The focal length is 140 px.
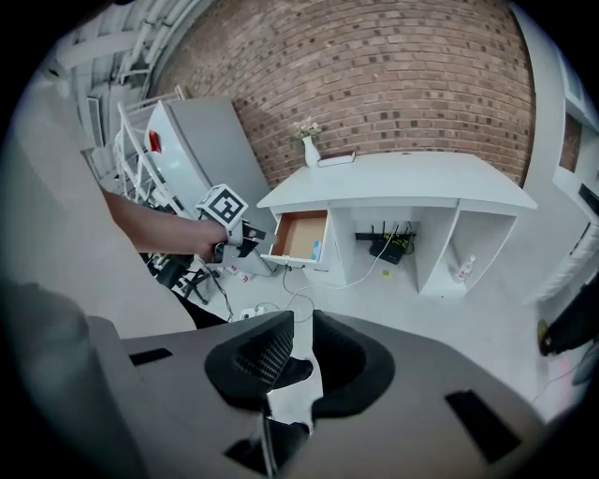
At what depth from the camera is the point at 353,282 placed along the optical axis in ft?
3.190

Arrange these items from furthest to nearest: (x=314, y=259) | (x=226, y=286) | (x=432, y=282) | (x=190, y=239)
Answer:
(x=226, y=286) → (x=432, y=282) → (x=314, y=259) → (x=190, y=239)

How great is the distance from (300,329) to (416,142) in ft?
4.432

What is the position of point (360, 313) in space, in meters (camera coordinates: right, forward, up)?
(0.342, 0.798, -0.433)

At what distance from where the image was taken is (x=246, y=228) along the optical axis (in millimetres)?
289

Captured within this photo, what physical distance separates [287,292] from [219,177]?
0.938m

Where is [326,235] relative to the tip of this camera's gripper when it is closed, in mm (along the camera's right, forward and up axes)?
(95, 494, 91)

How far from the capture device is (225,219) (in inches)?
9.51

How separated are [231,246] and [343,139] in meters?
0.909

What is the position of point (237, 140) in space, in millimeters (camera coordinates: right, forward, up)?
(-474, 797, 718)

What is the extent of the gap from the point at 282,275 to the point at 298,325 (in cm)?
46.6

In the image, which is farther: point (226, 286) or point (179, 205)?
point (226, 286)

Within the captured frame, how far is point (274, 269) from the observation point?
50.14 inches

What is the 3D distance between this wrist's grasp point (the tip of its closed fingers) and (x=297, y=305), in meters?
0.953

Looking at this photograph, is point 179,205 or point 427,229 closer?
point 427,229

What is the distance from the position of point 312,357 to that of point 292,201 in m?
0.850

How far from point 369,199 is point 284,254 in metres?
0.517

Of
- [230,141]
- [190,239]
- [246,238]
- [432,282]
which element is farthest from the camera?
[230,141]

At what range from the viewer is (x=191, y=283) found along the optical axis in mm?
1288

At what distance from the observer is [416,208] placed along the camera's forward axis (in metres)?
0.756

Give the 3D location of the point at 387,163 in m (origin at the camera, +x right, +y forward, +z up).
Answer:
(0.402, 0.581, 0.397)

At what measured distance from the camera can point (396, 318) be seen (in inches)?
27.57

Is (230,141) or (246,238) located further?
(230,141)

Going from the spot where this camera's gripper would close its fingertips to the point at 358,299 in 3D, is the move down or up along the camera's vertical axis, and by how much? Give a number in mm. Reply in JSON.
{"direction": "down", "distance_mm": 313}

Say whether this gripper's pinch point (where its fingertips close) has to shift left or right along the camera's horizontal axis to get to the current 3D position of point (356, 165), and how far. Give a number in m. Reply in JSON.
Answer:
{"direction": "right", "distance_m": 0.273}

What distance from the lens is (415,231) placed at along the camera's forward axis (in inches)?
35.60

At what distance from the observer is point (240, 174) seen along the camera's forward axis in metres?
0.862
